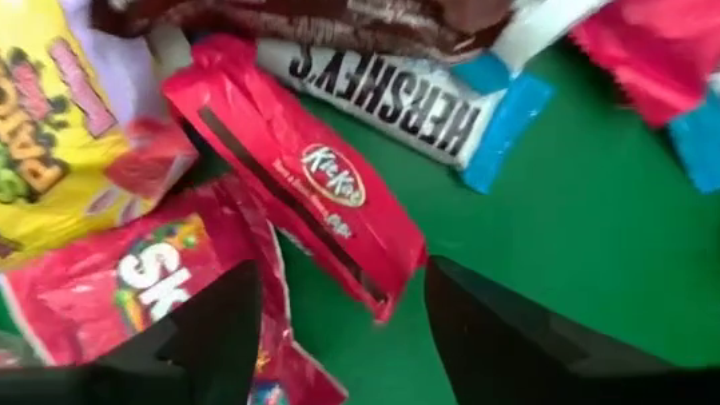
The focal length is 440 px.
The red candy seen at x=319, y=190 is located 1.0 inches from the end effector's fingertips.
